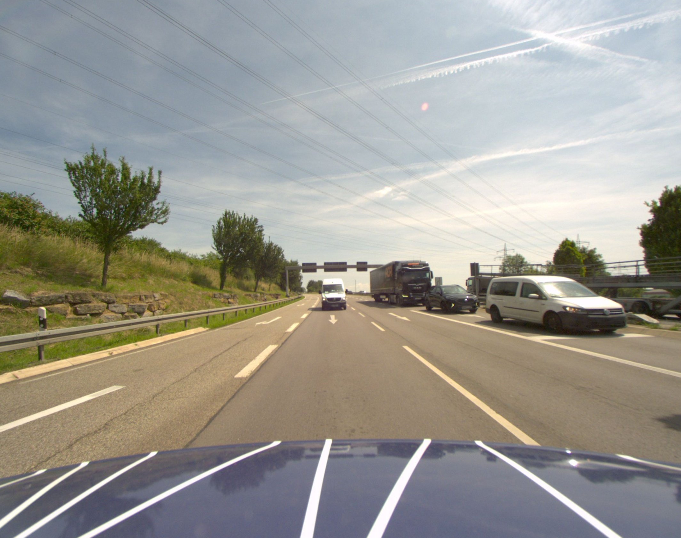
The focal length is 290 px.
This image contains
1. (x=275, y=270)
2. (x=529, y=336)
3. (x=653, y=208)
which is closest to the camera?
(x=529, y=336)

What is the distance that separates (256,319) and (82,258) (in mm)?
8952

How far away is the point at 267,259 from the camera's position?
35234 mm

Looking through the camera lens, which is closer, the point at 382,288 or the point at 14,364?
the point at 14,364

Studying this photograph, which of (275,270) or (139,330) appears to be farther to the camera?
(275,270)

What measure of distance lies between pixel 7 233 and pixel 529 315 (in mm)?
19688

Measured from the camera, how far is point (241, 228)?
23.5 metres

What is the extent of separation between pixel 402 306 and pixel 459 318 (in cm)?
974

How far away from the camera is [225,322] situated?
49.5 feet

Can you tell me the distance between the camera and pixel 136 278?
15.0 metres

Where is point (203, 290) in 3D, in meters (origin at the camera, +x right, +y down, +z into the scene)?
(-9.92, 1.56, 20.67)

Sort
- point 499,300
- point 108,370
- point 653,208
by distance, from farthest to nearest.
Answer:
point 653,208 > point 499,300 > point 108,370

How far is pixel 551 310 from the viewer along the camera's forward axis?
8.92m

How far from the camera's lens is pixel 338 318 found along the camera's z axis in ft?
54.8

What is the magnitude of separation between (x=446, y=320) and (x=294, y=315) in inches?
400

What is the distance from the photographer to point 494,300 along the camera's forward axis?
11.9m

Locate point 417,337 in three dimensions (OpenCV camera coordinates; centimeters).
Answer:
(257, 231, 967)

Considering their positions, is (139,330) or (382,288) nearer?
(139,330)

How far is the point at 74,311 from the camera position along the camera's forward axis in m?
9.70

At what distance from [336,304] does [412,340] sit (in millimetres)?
14143

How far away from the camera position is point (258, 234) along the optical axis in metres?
25.8

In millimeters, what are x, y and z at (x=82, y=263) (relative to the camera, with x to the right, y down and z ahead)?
(-11350, -215, 12419)

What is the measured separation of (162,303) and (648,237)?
3498cm
